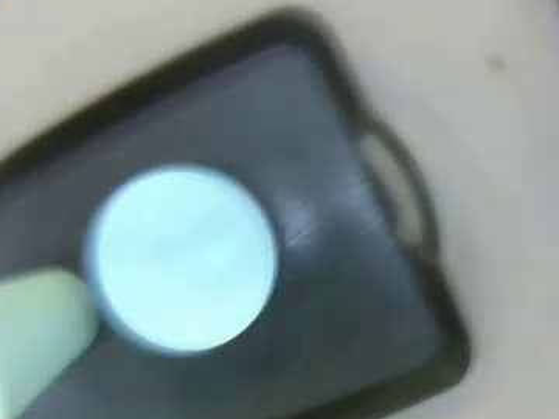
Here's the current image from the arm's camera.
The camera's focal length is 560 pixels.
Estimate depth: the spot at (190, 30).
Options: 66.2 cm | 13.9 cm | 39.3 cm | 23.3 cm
39.3 cm
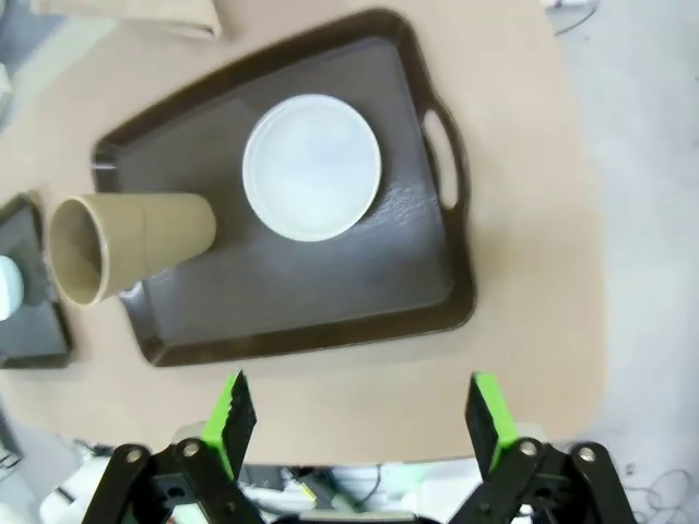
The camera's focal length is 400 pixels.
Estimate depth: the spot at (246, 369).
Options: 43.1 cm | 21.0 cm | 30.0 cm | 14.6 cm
43.1 cm
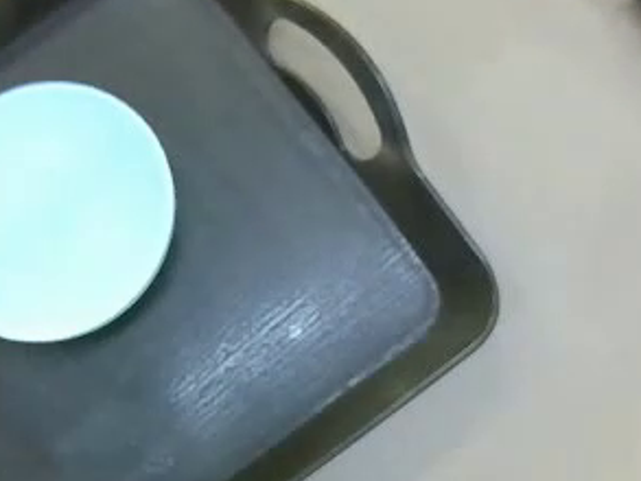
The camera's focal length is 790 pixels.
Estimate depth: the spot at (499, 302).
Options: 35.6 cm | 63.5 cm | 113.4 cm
35.6 cm
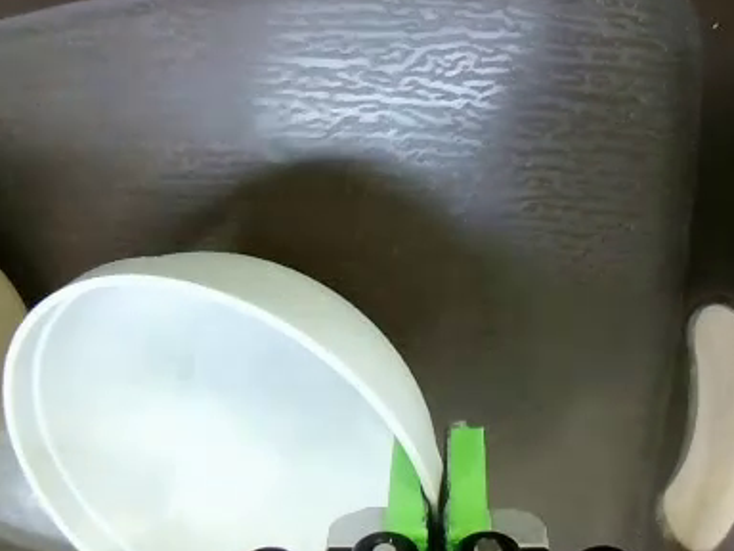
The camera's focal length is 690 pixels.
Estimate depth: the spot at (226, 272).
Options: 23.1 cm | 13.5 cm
13.5 cm
